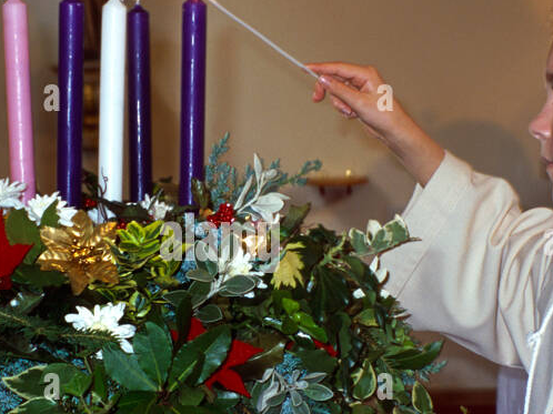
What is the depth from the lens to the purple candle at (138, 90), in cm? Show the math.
Opposite edges: (137, 2), (141, 201)
Physical size across the line of sight ~ 18.5 cm
Apparent size = sqrt((141 - 137)**2 + (201 - 2)**2) = 199 px
Focal length ~ 1080 px
Distance from the camera = focal length * physical size / apparent size = 1080 * 18.5 / 199 = 100.4 cm
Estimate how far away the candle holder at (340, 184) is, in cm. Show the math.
Opposite edges: (306, 183), (368, 180)
Physical size across the line of sight ~ 31.1 cm
Apparent size = sqrt((368 - 306)**2 + (183 - 180)**2) = 62 px
Distance from the camera = focal length * physical size / apparent size = 1080 * 31.1 / 62 = 541.7 cm
